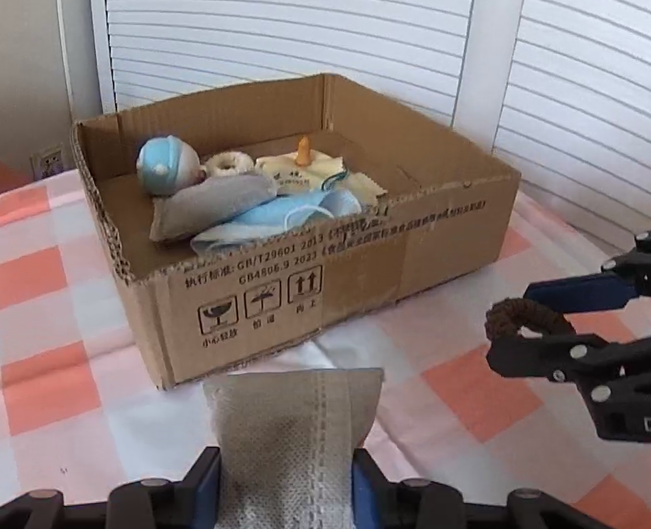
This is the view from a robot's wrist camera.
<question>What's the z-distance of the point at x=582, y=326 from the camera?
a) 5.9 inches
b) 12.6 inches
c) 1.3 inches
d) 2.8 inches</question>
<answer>b)</answer>
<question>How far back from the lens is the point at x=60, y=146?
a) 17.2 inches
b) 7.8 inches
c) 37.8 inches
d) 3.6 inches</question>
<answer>c)</answer>
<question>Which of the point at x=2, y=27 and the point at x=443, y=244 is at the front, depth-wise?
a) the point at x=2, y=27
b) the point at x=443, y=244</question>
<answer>b)</answer>
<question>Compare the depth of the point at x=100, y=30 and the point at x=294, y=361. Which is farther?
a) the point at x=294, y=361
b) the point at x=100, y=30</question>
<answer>b)</answer>
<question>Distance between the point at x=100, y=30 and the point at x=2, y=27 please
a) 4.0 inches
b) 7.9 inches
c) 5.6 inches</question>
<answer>b)</answer>
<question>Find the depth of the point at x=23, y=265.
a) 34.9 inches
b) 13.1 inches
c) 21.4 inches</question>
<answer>b)</answer>
